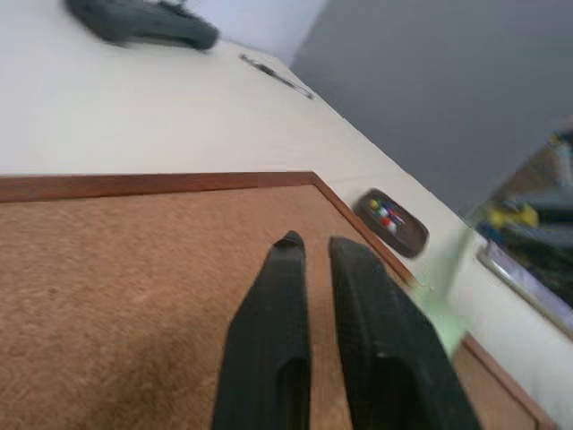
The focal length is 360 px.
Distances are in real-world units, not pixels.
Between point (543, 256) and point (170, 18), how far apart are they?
0.507 metres

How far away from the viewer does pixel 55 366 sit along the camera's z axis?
0.412ft

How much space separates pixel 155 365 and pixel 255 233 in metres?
0.120

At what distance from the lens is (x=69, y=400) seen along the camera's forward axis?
0.120 metres

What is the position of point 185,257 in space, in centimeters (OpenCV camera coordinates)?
(-5.8, 2.3, 19.7)

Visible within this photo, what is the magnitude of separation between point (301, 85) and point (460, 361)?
632 mm

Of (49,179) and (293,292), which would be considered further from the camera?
(49,179)

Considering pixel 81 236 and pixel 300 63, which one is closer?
pixel 81 236

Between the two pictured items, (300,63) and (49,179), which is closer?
(49,179)

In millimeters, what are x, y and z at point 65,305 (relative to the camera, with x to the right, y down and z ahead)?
(-92, 37, 143)

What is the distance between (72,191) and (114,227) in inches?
1.24

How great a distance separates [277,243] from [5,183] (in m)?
0.160

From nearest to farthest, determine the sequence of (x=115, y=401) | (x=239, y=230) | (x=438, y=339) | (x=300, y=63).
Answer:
(x=438, y=339) → (x=115, y=401) → (x=239, y=230) → (x=300, y=63)

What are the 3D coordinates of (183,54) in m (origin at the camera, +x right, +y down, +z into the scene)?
(-0.149, -0.229, 0.491)

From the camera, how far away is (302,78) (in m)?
0.880

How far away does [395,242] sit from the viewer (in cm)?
37.1

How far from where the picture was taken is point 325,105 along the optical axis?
28.45 inches

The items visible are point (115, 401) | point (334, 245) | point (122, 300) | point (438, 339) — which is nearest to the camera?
point (438, 339)

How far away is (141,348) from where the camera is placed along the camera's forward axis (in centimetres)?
14.6

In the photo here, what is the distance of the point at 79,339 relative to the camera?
136 mm

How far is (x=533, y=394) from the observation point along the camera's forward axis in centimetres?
29.0

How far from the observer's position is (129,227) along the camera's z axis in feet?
0.631

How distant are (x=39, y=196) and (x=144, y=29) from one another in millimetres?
333
